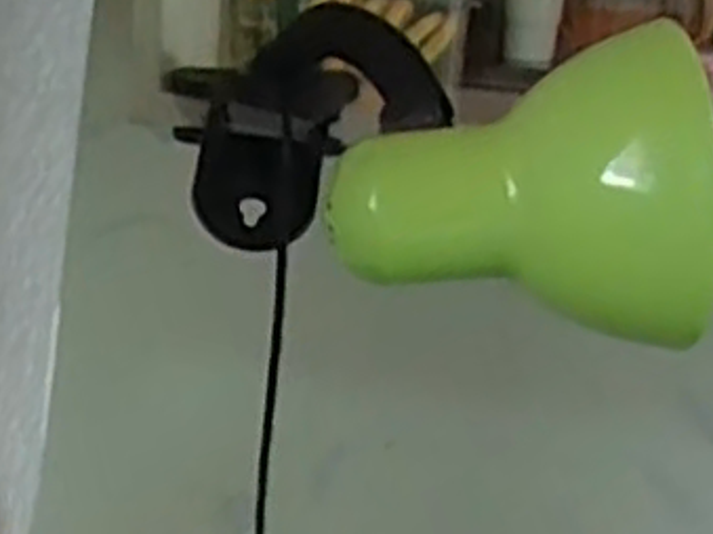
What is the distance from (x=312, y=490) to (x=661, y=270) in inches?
24.23

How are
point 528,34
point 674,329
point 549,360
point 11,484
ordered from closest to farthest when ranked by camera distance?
1. point 11,484
2. point 674,329
3. point 528,34
4. point 549,360

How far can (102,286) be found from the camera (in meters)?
0.970

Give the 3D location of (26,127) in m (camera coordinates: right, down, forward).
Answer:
(-0.104, -0.044, 0.396)

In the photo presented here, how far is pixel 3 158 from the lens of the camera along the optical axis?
392mm

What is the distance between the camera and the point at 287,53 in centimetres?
55.0

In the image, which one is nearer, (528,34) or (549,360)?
(528,34)

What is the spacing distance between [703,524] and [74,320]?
0.496 meters

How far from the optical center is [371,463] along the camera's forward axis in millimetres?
970

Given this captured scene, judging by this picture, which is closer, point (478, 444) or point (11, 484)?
point (11, 484)

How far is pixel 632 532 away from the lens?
0.936m

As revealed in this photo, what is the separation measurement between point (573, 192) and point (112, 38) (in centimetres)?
29.7

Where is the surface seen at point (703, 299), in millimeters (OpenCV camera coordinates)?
(113, 11, 422)

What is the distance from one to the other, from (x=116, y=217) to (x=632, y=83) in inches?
23.10

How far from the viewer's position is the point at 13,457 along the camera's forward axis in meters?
0.390

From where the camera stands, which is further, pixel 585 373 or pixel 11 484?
pixel 585 373

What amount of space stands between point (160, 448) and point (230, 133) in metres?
0.456

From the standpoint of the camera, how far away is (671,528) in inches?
36.75

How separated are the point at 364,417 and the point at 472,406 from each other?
0.296ft

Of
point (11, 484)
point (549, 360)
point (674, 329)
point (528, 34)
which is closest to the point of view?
point (11, 484)

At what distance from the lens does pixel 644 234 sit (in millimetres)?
425

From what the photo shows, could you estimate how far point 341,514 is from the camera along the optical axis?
0.998 metres

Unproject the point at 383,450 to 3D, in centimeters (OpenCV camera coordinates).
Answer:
(2.0, 13.9, 96.2)
